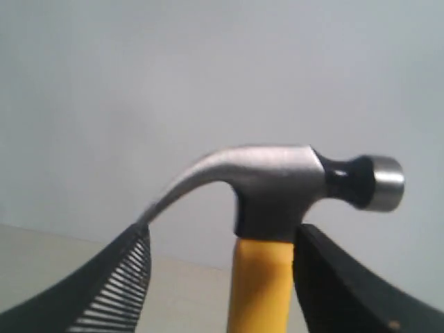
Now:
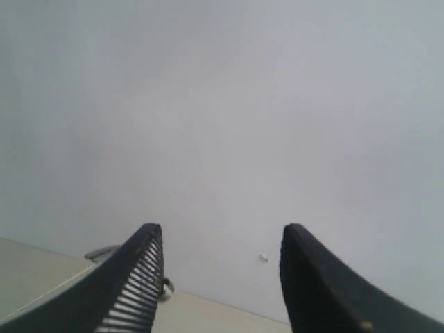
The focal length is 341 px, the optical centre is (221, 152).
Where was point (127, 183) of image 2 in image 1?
[135, 154]
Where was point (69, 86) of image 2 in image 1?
[64, 55]
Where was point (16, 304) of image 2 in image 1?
[34, 287]
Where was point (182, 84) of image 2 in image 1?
[183, 36]
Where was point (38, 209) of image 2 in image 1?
[49, 192]
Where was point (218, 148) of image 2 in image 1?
[227, 104]
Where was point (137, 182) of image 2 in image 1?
[145, 152]
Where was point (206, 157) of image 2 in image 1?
[215, 115]
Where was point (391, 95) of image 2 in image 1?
[425, 13]
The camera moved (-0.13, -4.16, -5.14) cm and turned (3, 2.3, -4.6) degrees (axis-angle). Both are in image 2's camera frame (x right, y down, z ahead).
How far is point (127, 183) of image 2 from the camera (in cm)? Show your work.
Match in image 1: (135, 154)
Lens distortion: small
Corrected for the turn = (135, 154) rotated by (-3, -2.3, 4.6) degrees = (120, 164)
Disparity in y = 164 − 183 = -19 px
Pixels from centre = 164 − 152 = 12 px
Depth = (focal length × move down − pixels from centre × move ahead) / disparity = (341 × (-4.16) − 12 × (-5.14)) / (-19) = (-1418.56 − (-61.68)) / (-19) = -1356.88 / (-19) = 71.4 cm
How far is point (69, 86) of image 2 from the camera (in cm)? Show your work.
Match in image 1: (64, 55)
Lens distortion: small
Corrected for the turn = (64, 55) rotated by (-3, -2.3, 4.6) degrees = (57, 60)
Disparity in y = 60 − 86 = -26 px
Pixels from centre = 60 − 152 = -92 px
Depth = (focal length × move down − pixels from centre × move ahead) / disparity = (341 × (-4.16) − (-92) × (-5.14)) / (-26) = (-1418.56 − 472.88) / (-26) = -1891.44 / (-26) = 72.7 cm
